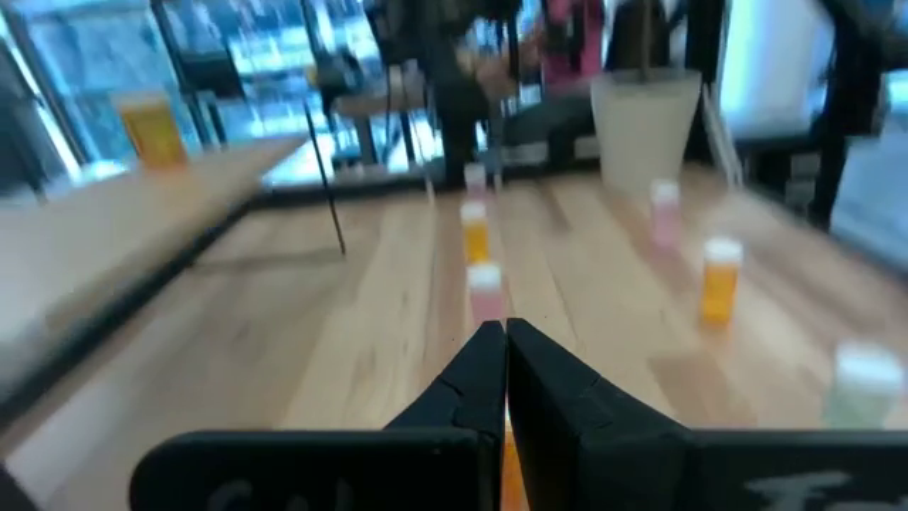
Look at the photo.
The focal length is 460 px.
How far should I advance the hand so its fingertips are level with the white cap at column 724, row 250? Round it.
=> Around 22 cm
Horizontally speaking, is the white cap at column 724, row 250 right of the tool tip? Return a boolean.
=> True
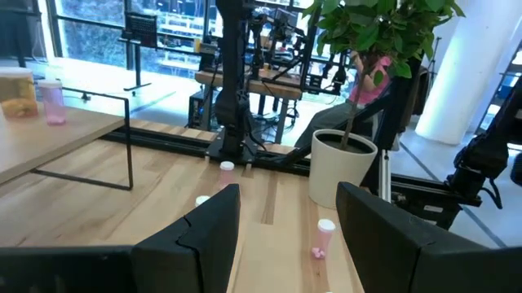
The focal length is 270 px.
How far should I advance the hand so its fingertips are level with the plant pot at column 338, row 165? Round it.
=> Around 37 cm
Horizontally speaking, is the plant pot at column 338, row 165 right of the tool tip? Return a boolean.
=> True
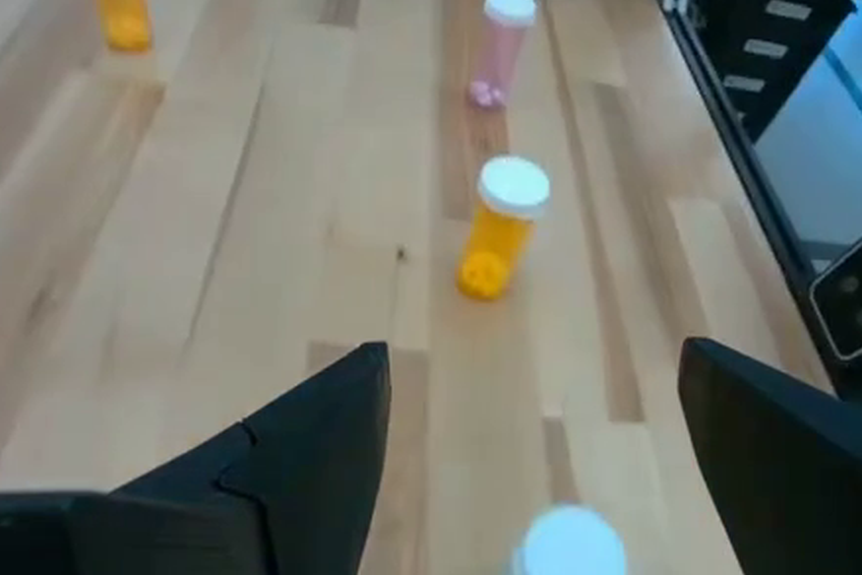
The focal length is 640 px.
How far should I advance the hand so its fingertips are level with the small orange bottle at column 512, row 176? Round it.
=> Around 14 cm
